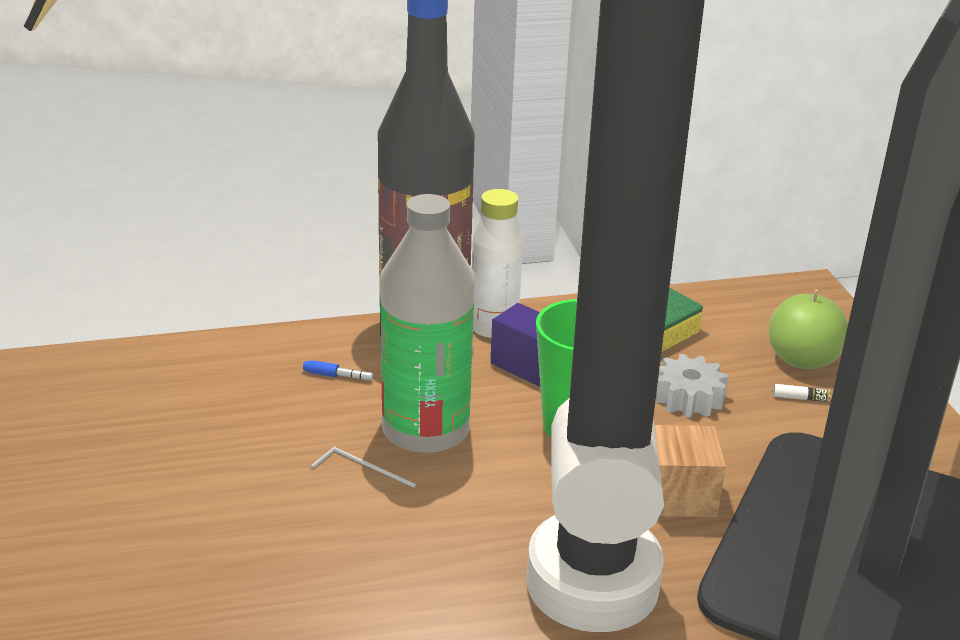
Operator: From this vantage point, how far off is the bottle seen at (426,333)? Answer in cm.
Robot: 90.7 centimeters.
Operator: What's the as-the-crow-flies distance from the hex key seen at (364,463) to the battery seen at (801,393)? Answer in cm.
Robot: 35.7 centimeters.
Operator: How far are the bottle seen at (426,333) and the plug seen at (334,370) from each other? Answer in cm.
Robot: 15.5 centimeters.
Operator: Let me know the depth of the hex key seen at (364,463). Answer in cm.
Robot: 94.8 centimeters.
